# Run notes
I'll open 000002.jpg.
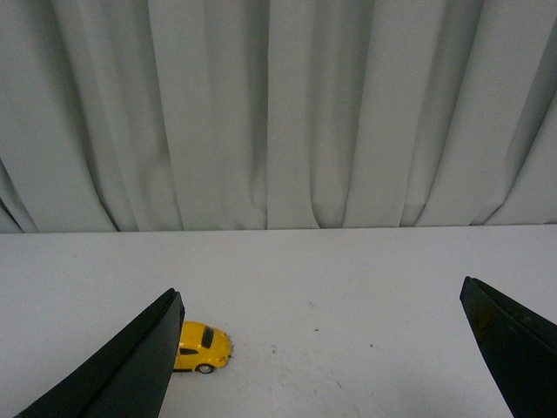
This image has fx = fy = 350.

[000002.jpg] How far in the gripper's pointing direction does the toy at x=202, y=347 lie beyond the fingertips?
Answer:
about 5.6 inches
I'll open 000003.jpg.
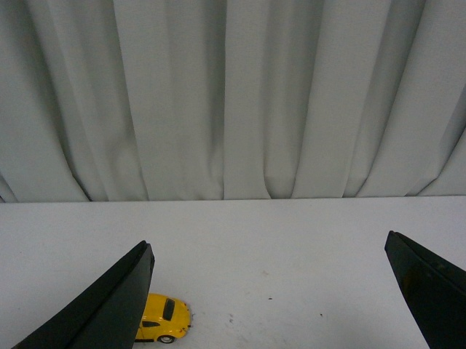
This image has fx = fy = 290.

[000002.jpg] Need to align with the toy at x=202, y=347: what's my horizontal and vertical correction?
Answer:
left 3.2 inches, down 8.0 inches
